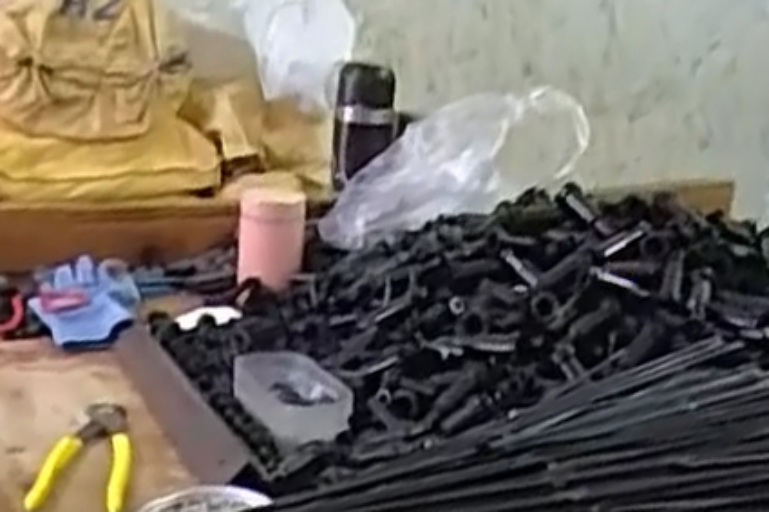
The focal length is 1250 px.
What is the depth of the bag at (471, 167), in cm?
126.2
